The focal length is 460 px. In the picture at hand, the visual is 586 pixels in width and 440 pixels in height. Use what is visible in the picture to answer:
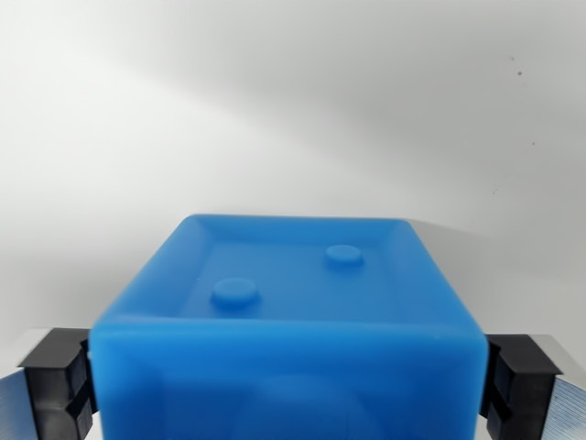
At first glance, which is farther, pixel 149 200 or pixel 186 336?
pixel 149 200

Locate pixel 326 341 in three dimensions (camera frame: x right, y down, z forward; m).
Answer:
(0.004, 0.017, 0.067)

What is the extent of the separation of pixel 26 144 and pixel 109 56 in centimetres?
2.9

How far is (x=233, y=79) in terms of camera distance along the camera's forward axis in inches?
4.08

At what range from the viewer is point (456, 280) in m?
0.117

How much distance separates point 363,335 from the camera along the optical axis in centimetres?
6.7

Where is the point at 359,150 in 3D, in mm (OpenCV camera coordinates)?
(14, -16, 108)

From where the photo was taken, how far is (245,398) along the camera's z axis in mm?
69

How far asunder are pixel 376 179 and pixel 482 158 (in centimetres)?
2.5

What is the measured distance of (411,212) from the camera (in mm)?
112

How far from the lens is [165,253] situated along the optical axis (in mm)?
91

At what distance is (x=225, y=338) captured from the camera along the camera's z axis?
0.067 metres

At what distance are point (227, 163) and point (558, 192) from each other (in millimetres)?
78

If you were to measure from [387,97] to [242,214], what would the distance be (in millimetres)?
43

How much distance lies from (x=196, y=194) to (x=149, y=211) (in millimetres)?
12

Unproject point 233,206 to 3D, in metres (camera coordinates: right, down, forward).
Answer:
(-0.016, -0.004, 0.112)

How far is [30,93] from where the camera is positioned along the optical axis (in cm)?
10.5

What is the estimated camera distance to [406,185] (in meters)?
0.110

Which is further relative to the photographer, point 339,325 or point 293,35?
point 293,35

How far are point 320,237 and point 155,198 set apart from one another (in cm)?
4.1
